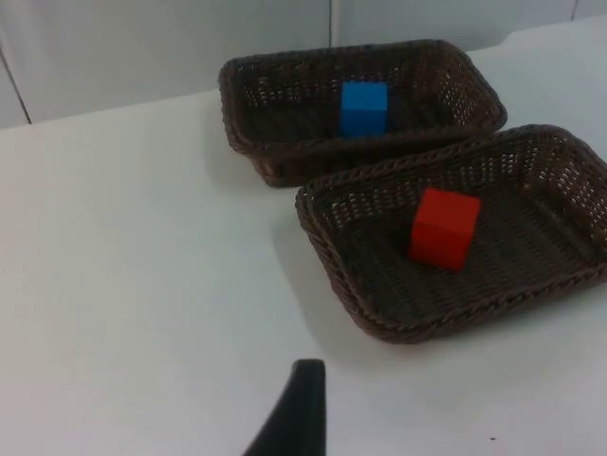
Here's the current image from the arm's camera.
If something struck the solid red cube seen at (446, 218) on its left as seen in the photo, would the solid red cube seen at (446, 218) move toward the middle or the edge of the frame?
the edge
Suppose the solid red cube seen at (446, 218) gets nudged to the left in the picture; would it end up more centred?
yes
